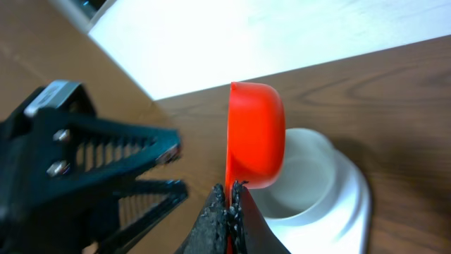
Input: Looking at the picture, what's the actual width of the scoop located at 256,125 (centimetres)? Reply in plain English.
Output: Around 2.6 centimeters across.
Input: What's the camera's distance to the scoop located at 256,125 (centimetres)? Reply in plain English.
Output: 10.4 centimeters, roughly.
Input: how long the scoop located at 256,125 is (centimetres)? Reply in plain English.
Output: It's 5.2 centimeters long.
